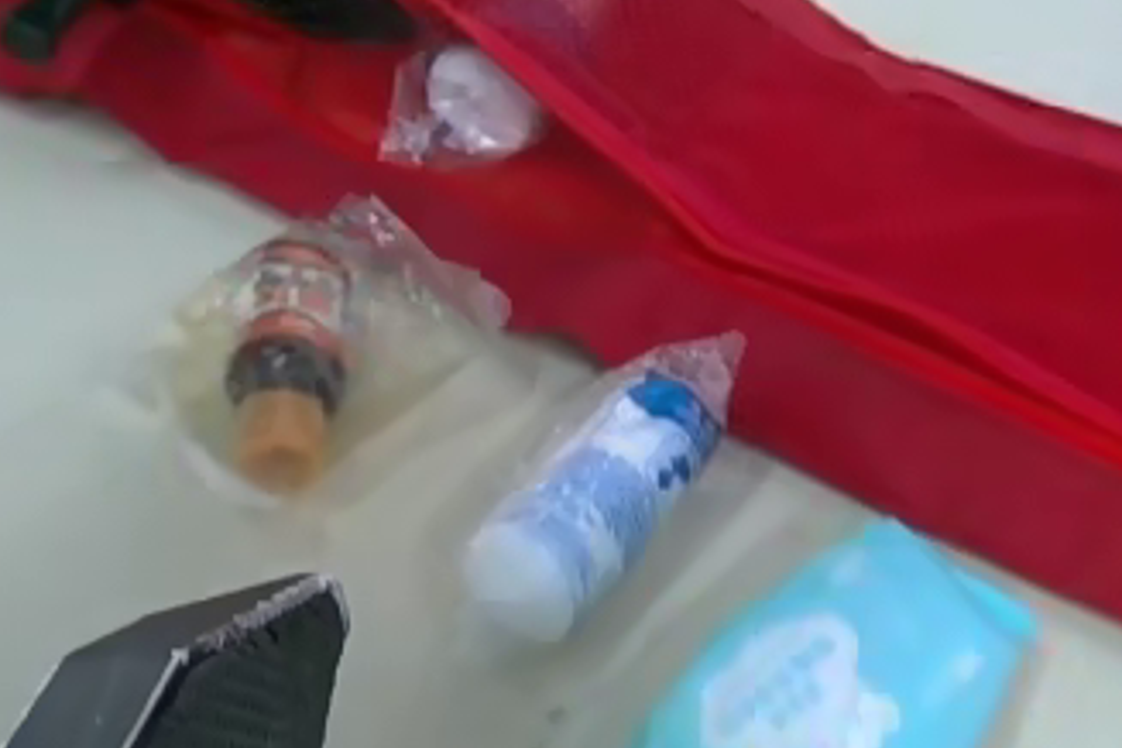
Before I do anything, I need to know how wide the bottle at pixel (x=289, y=355) is. 24 millimeters
Where along the depth axis is the bottle at pixel (x=289, y=355), counting from the camera? 297 millimeters
